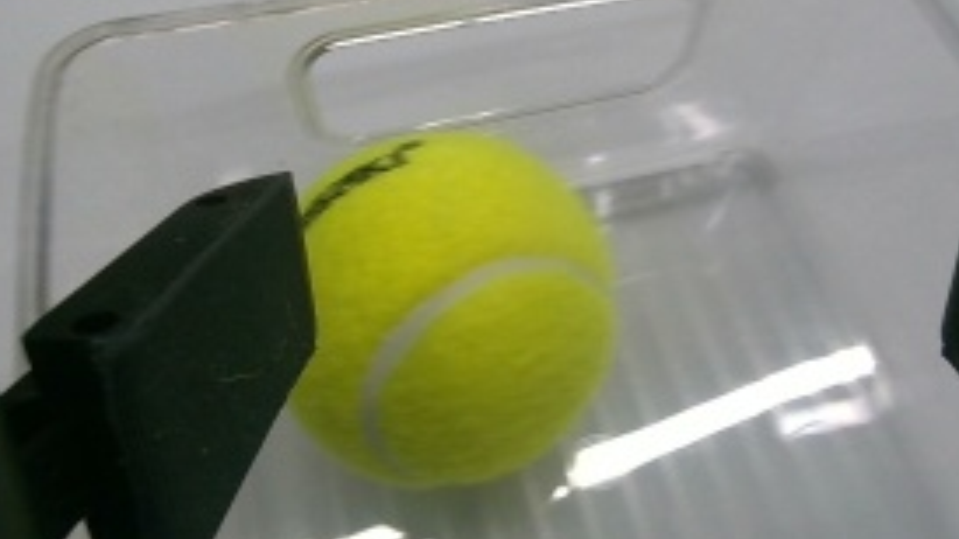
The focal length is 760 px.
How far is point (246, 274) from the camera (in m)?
0.082
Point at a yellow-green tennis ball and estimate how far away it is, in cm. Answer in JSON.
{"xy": [460, 260], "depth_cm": 12.7}
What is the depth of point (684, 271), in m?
0.197
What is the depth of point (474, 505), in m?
0.164
